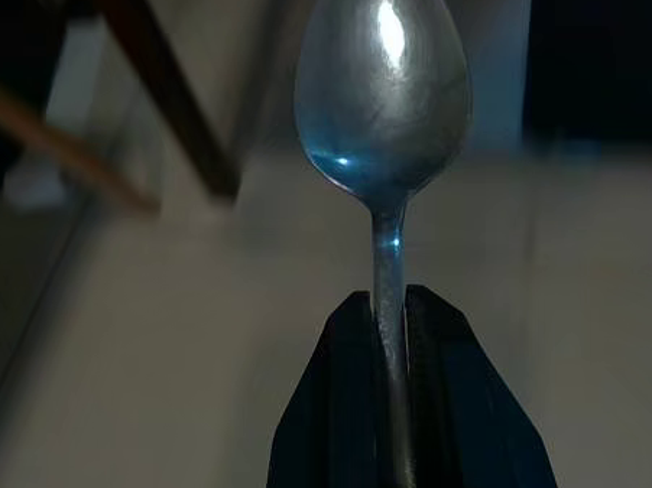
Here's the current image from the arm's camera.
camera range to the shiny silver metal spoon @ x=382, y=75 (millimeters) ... 114
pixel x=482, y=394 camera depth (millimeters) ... 77
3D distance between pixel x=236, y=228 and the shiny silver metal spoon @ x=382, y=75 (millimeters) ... 839
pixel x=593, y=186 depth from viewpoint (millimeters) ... 900
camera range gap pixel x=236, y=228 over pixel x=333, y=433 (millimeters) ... 867
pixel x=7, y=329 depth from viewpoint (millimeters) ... 902
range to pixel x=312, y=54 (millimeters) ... 123
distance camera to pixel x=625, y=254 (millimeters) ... 841
